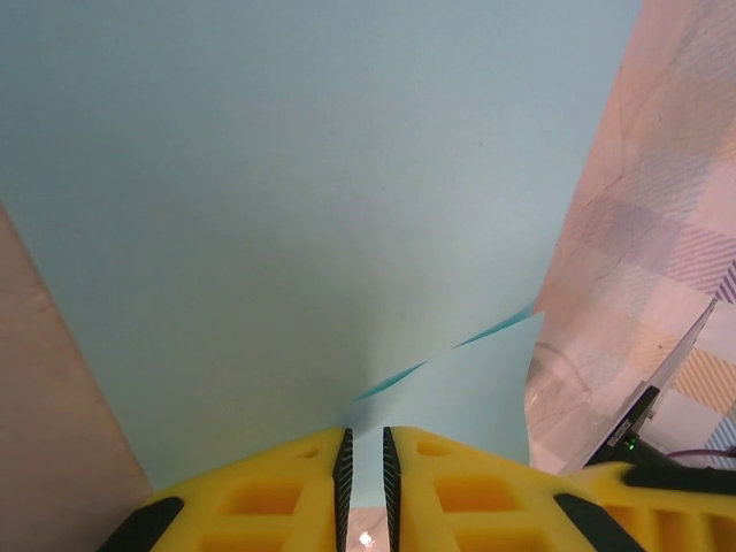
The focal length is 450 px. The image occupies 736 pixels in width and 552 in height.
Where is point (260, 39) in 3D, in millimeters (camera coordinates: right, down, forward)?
(-11, -25, 47)

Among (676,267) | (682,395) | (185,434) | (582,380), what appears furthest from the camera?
(682,395)

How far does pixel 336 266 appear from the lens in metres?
0.068

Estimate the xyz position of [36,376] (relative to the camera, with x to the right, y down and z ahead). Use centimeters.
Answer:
(-3.4, 1.0, 4.6)

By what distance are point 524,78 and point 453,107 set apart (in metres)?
0.020

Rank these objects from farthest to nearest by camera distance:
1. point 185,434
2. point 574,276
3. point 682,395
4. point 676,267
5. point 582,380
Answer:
point 682,395
point 676,267
point 582,380
point 574,276
point 185,434

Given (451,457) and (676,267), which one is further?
(676,267)

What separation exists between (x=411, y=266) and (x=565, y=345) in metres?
0.127

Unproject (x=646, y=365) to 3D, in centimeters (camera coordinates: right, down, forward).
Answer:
(25.0, 7.7, 39.2)

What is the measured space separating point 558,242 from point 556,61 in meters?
0.057

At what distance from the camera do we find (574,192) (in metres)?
0.121

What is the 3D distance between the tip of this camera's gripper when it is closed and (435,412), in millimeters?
23

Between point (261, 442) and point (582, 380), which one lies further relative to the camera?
point (582, 380)

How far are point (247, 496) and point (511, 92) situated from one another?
0.080m

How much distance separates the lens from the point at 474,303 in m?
0.103

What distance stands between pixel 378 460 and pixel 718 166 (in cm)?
24.5

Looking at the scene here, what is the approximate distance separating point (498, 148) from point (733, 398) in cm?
78.9

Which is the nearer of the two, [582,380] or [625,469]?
[625,469]

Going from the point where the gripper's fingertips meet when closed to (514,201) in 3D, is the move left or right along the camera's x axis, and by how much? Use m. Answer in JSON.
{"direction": "right", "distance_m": 0.032}

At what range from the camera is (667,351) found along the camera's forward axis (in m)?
0.453

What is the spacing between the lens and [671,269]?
270mm

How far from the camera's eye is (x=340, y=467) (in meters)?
0.074

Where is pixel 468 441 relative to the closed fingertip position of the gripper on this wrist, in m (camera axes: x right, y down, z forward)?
(0.028, 0.009, 0.028)

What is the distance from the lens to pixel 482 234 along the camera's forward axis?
3.63 inches

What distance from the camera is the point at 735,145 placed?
0.784 ft

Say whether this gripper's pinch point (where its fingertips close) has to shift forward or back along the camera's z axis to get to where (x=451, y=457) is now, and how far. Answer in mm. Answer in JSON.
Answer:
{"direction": "back", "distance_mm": 19}

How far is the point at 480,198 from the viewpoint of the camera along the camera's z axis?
8.6 cm
